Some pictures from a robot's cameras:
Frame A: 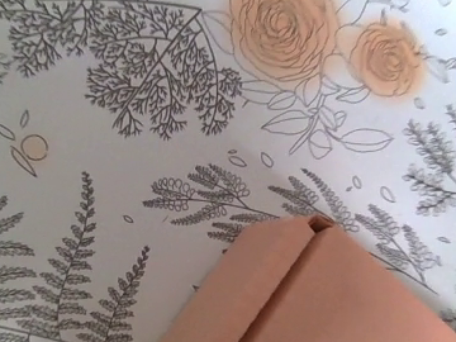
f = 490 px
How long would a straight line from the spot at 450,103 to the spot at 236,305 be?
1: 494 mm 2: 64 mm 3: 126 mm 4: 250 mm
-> 3
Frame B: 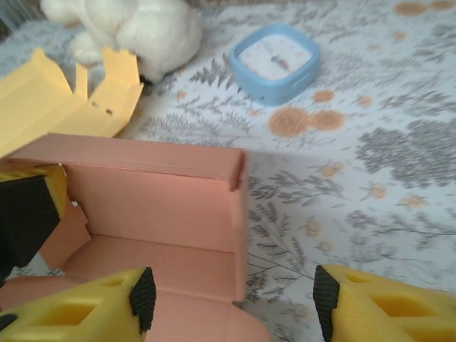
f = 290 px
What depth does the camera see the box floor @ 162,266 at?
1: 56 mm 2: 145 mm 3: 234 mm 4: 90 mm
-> 3
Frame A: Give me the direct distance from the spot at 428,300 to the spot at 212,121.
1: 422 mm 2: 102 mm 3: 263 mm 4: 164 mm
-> 2
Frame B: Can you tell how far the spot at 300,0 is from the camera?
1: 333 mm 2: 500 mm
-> 2
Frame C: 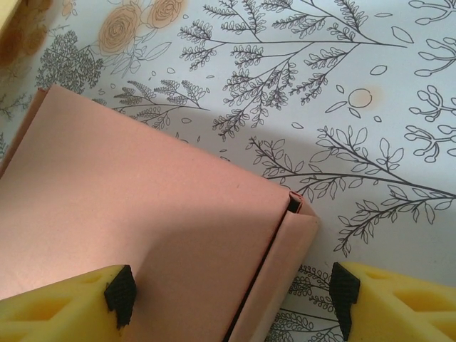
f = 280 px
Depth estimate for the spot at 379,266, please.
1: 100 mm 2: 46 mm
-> 1
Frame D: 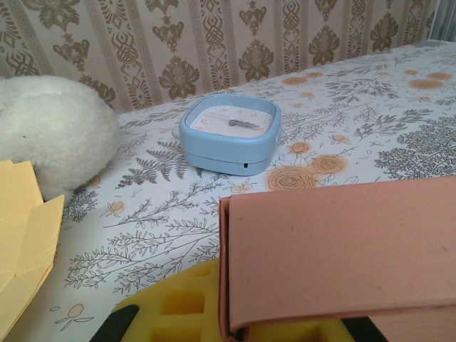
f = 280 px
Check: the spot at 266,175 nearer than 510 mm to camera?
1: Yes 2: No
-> 1
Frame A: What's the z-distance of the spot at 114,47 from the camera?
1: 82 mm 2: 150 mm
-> 2
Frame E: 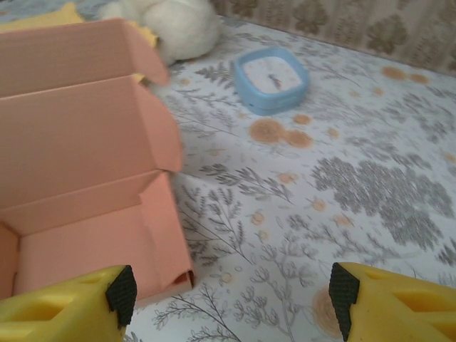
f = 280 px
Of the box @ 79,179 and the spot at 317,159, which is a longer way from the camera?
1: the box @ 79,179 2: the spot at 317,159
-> 2
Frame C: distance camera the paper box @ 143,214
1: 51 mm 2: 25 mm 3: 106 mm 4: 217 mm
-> 3
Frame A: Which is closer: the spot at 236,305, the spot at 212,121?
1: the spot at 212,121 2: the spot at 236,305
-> 2
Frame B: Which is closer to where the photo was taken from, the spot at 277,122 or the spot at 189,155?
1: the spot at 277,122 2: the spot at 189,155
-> 2
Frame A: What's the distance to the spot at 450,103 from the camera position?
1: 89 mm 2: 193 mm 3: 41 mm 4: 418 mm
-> 2
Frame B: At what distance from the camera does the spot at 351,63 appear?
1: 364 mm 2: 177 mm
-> 1
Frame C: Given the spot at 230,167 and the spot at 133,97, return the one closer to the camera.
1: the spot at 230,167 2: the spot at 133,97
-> 1
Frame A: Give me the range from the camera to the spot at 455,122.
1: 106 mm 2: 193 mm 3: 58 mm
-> 2
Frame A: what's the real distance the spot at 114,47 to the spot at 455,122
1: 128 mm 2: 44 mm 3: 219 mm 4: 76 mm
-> 1
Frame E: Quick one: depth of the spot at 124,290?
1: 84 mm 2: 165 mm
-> 1
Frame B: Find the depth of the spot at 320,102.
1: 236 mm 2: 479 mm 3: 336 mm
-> 3
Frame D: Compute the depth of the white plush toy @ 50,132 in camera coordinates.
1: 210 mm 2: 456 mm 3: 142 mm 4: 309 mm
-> 1
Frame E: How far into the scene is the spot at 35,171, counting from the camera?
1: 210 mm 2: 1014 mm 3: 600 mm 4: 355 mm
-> 1
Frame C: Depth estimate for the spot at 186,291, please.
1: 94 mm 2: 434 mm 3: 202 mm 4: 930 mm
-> 1
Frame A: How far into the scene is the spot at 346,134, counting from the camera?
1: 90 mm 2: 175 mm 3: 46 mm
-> 2
